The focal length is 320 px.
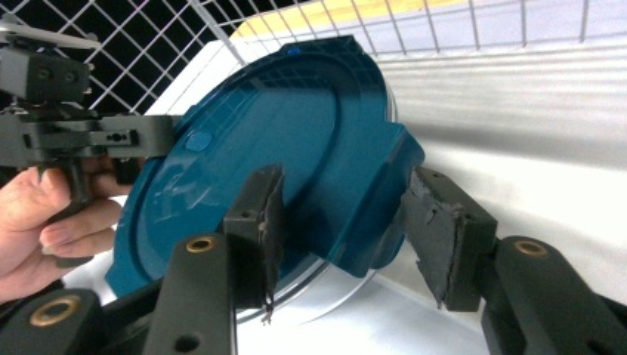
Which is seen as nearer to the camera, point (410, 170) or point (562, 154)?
point (410, 170)

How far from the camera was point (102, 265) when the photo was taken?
0.309 m

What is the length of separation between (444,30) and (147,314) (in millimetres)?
253

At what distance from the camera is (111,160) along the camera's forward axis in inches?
9.47

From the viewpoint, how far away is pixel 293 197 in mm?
104

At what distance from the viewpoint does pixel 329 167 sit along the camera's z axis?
0.326 feet

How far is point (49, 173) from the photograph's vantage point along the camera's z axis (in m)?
0.196

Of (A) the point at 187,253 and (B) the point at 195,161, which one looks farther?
(B) the point at 195,161

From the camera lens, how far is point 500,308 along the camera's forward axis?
0.064m

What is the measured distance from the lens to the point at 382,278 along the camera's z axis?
16.2 cm

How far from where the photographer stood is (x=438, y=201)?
0.078m

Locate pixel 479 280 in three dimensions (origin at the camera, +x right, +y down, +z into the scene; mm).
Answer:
(37, 23, 72)

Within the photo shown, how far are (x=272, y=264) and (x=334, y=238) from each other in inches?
0.69

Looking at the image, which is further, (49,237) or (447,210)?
(49,237)

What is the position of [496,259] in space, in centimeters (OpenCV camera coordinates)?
(3.9, 1.8, 6.8)

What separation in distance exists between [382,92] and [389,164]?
3.3 cm

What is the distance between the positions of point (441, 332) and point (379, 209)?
0.082 metres
